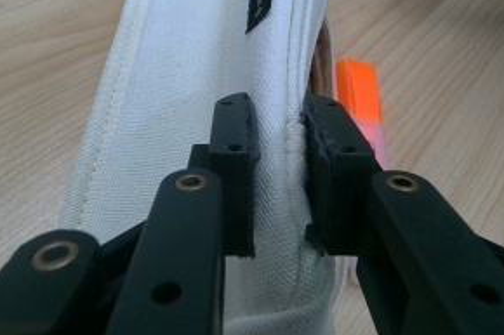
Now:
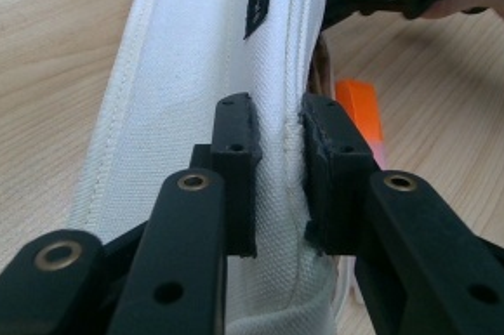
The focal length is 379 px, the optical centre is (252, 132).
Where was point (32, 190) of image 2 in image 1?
[34, 171]
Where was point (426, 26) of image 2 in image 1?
[433, 7]
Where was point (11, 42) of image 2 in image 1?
[9, 21]
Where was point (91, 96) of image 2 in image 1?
[92, 76]
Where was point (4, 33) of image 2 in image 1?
[2, 12]
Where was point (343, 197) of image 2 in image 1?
on the gripper
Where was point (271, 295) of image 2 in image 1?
moved
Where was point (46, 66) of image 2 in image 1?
[46, 46]
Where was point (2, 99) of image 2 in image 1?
[2, 79]
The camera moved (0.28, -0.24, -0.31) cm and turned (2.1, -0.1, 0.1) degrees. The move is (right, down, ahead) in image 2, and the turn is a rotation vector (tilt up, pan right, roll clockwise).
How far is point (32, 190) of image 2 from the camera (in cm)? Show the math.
Match in image 1: (34, 171)
Lens distortion: small
Without the rotation = (34, 171) rotated by (-2.1, 0.1, -0.1) degrees = (34, 185)
Parallax in y = 185 - 190 = -5 px, too small to triangulate
Depth ~ 15.8 cm
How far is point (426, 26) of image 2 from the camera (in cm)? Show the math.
Match in image 1: (433, 7)
Lens distortion: small
Without the rotation = (433, 7) rotated by (-2.1, 0.1, -0.1) degrees = (432, 22)
Parallax in x = 432 - 426 = 6 px, too small to triangulate
Depth ~ 28.9 cm
